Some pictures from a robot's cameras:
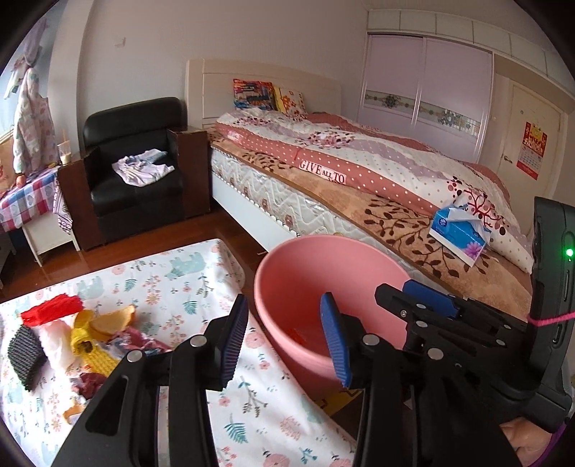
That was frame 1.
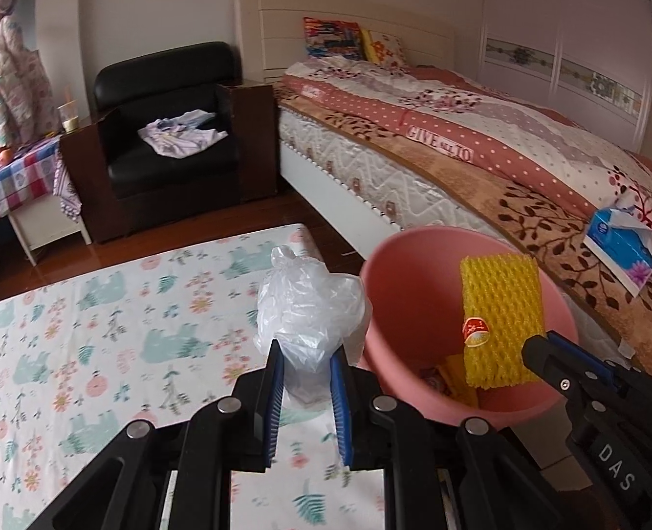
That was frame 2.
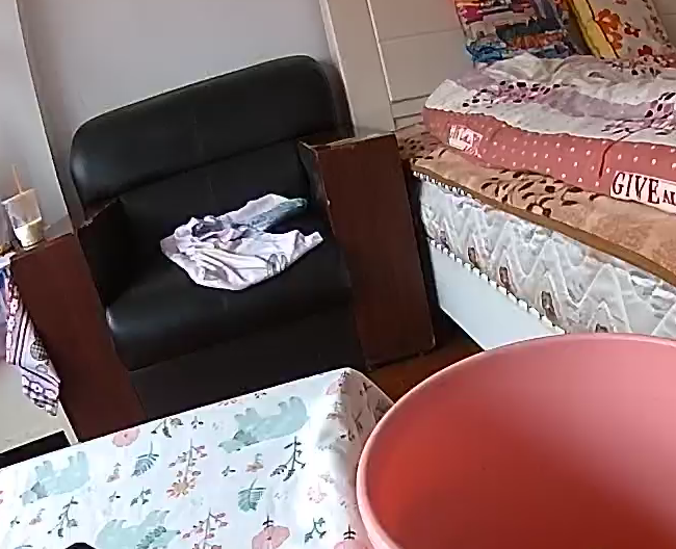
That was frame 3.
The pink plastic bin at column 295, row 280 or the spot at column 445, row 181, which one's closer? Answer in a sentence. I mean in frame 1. The pink plastic bin at column 295, row 280 is nearer the lens.
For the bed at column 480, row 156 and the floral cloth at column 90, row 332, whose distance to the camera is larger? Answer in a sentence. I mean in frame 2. I'd go with the bed.
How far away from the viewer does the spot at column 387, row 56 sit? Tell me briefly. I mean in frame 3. Roughly 191.8 centimeters from the viewpoint.
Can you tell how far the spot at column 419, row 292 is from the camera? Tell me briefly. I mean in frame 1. Maybe 16.8 centimeters.
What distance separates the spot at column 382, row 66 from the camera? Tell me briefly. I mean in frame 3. Close to 192.2 centimeters.
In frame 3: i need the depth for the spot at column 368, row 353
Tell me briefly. 151.0 centimeters.
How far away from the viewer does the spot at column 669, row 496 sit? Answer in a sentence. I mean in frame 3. The depth is 35.5 centimeters.
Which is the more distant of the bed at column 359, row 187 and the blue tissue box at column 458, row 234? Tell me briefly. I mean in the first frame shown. Looks like the bed.
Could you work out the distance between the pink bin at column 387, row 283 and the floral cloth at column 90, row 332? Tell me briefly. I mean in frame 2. Somewhere around 30.9 centimeters.
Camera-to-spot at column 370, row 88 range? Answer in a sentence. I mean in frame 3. I'd estimate 193.6 centimeters.
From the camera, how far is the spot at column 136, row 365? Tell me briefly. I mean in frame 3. 139.8 centimeters or so.
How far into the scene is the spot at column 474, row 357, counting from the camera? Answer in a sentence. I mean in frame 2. It's 14.3 centimeters away.
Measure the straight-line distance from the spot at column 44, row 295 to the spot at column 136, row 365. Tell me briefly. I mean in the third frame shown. Best guess: 27.2 centimeters.
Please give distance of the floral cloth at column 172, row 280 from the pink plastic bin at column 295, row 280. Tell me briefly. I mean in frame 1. About 19.3 centimeters apart.
